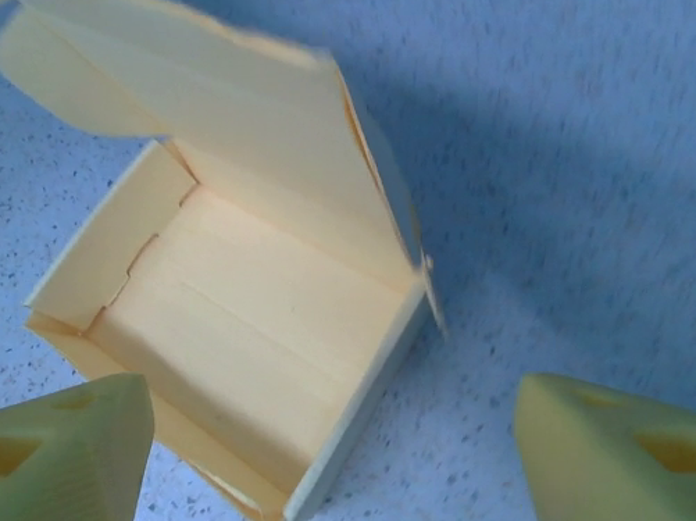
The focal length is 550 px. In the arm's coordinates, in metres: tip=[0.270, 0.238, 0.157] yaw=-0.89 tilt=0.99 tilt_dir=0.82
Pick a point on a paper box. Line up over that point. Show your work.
Paper box: pixel (246, 270)
Going straight down, the gripper lands at: (408, 460)
Error right in the picture ≈ -0.073 m
Error up in the picture ≈ 0.088 m
Picture right, in the arm's axes = (cos(yaw), sin(yaw)) = (cos(-0.89), sin(-0.89)) = (0.629, -0.777)
Picture up, in the arm's axes = (-sin(yaw), cos(yaw)) = (0.777, 0.629)
Move = error right * picture right + error up * picture up = -0.073 * (0.629, -0.777) + 0.088 * (0.777, 0.629) = (0.022, 0.112) m
Target = tip + move = (0.270, 0.238) + (0.022, 0.112) = (0.292, 0.350) m
Length of the move = sqrt(0.022^2 + 0.112^2) = 0.114 m
Lined up before moving (within 0.02 m)? 0.114 >= 0.02, so no
